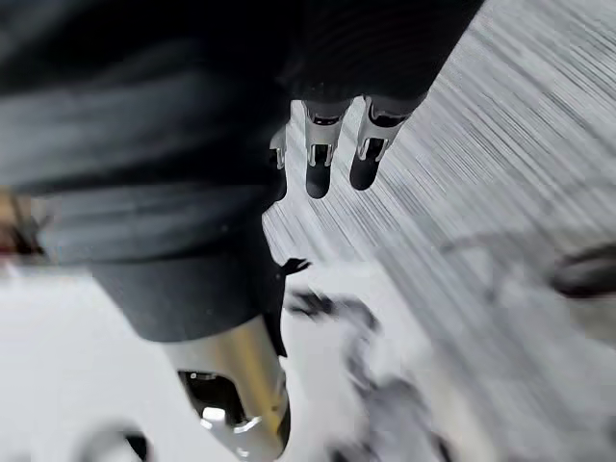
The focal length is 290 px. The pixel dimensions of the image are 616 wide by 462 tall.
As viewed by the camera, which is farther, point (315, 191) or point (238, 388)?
point (315, 191)

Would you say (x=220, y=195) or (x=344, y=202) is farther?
(x=344, y=202)

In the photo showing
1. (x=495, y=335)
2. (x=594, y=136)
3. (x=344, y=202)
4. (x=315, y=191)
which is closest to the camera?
(x=315, y=191)

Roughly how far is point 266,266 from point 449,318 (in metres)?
0.586

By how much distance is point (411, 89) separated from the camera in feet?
0.253

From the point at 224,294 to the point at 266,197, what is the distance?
0.075 ft

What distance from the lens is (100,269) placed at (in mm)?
58

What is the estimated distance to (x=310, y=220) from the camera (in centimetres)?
78.3

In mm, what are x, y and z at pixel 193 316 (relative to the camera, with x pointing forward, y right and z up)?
(62, -22, -16)

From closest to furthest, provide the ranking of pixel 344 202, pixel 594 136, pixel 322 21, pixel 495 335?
pixel 322 21 → pixel 594 136 → pixel 495 335 → pixel 344 202

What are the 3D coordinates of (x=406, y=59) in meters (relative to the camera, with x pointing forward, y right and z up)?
(0.067, 0.025, 0.042)

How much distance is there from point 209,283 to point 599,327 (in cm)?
60.0

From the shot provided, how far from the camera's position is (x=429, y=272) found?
0.577 m

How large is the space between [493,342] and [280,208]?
59.5cm

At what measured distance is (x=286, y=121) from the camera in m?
0.062

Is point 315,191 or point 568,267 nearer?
point 315,191

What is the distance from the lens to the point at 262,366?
7.5 cm

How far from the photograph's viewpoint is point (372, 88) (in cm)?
7.4

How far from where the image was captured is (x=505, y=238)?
49.5 cm

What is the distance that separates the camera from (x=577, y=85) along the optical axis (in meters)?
0.427

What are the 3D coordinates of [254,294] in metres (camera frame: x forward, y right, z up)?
(0.067, -0.010, -0.012)

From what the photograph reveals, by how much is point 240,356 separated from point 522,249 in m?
0.568

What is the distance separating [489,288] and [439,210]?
0.543 ft
